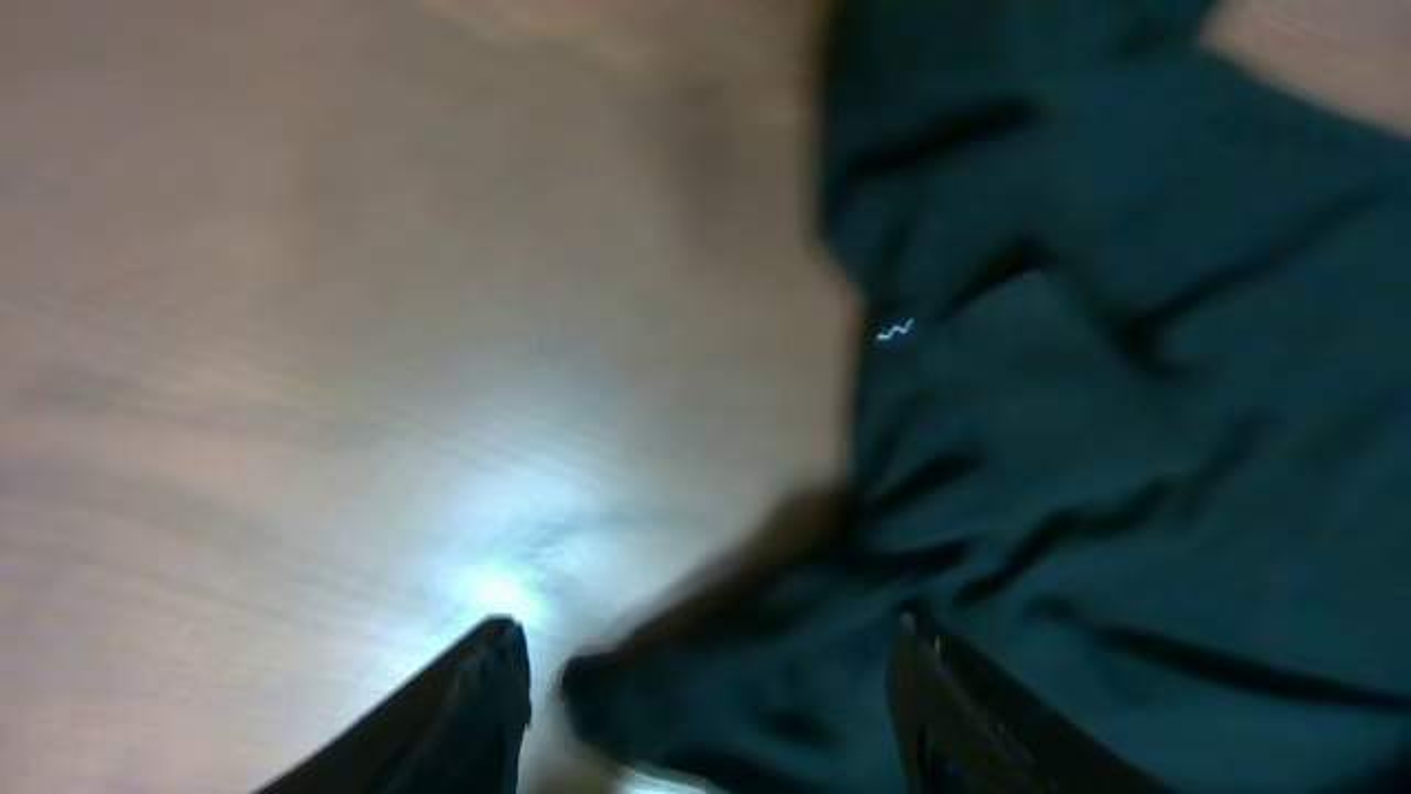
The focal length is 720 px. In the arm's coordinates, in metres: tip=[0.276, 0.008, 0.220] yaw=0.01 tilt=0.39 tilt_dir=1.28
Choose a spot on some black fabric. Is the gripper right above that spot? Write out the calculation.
Black fabric: at (1118, 228)
Going straight down, the gripper lands at: (645, 426)
Error right in the picture: about 0.221 m
Error up in the picture: about 0.094 m
Picture right, in the arm's axes = (cos(yaw), sin(yaw)) = (cos(0.01), sin(0.01)) = (1.000, 0.010)
Picture up, in the arm's axes = (-sin(yaw), cos(yaw)) = (-0.010, 1.000)
Move = error right * picture right + error up * picture up = 0.221 * (1.000, 0.010) + 0.094 * (-0.010, 1.000) = (0.220, 0.096) m
Target = tip + move = (0.276, 0.008) + (0.220, 0.096) = (0.496, 0.104) m
Length of the move = sqrt(0.220^2 + 0.096^2) = 0.240 m
Lined up (within 0.02 m)? 0.240 >= 0.02, so no
